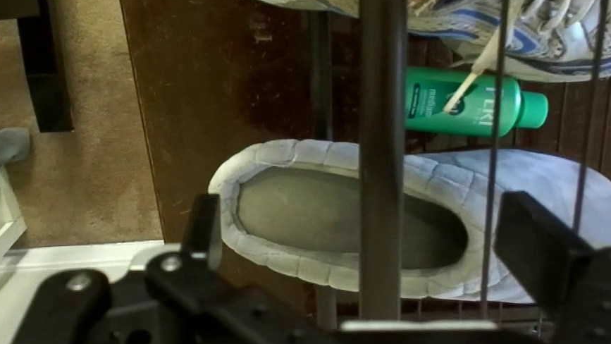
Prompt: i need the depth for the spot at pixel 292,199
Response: ~31.4cm

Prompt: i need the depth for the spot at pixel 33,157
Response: ~127.3cm

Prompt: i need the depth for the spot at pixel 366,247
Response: ~17.7cm

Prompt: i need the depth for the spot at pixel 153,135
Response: ~47.7cm

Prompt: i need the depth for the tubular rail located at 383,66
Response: ~15.5cm

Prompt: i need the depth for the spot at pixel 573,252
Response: ~13.1cm

